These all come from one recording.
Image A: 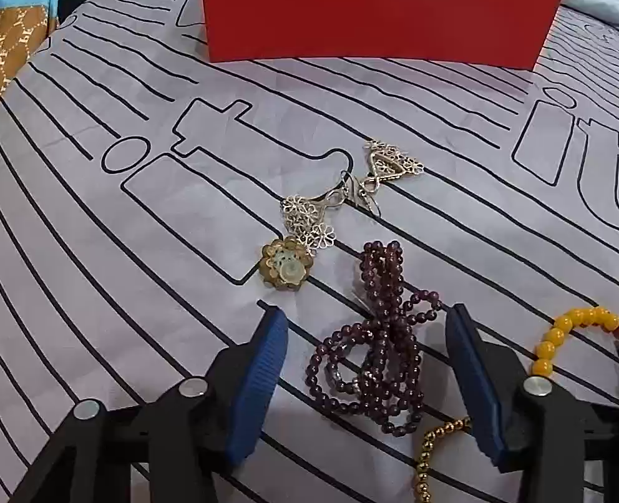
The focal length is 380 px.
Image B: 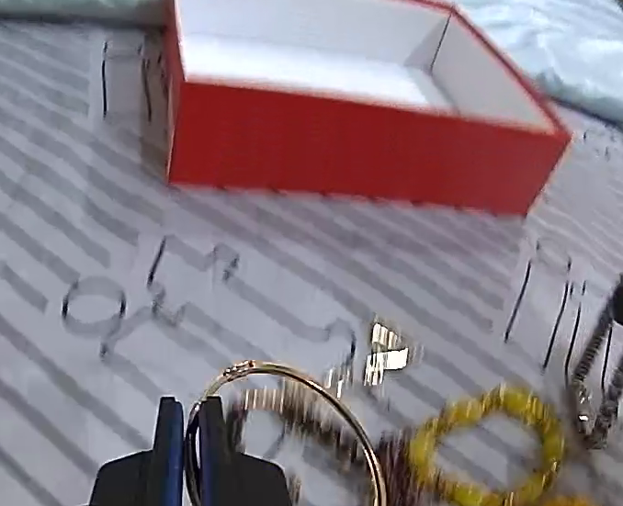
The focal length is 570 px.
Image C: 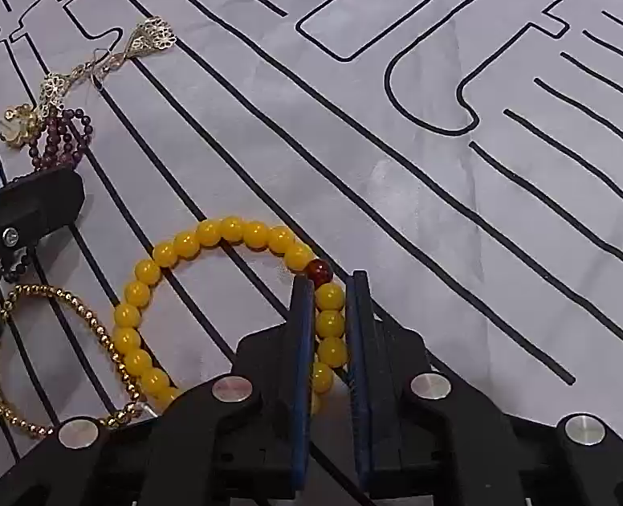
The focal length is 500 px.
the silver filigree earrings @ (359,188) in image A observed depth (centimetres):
16.1
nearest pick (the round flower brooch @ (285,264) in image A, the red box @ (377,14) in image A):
round flower brooch
